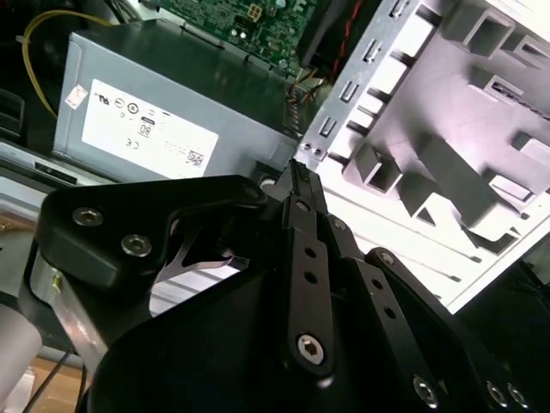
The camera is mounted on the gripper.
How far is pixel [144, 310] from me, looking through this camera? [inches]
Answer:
3.0 inches
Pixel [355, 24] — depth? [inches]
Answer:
6.7 inches
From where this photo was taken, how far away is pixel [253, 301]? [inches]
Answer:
3.2 inches
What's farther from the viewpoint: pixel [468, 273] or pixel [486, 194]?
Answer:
Pixel [468, 273]
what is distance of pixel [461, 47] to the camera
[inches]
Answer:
12.2 inches
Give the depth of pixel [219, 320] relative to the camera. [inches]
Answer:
2.8 inches
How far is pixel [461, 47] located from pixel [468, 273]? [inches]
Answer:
11.8 inches
